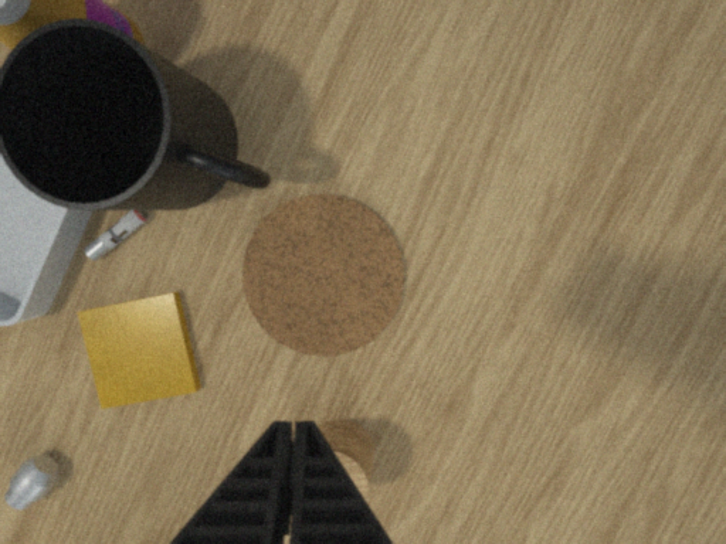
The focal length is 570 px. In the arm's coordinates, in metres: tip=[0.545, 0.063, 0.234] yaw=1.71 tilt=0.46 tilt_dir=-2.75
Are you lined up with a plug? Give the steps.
Plug: at (31, 482)
Spot straight below the gripper: (371, 292)
Gap right in the picture ≈ -0.214 m
Gap up in the picture ≈ -0.121 m
Picture right, in the arm's axes = (cos(yaw), sin(yaw)) = (cos(1.71), sin(1.71)) = (-0.139, 0.990)
Picture up, in the arm's axes = (-sin(yaw), cos(yaw)) = (-0.990, -0.139)
Move = gap right * picture right + gap up * picture up = -0.214 * (-0.139, 0.990) + (-0.121) * (-0.990, -0.139) = (0.150, -0.195) m
New position = tip + move = (0.545, 0.063) + (0.150, -0.195) = (0.695, -0.132) m
Distance to move = sqrt(0.150^2 + (-0.195)^2) = 0.246 m
Lined up (within 0.02 m)? 0.246 >= 0.02, so no
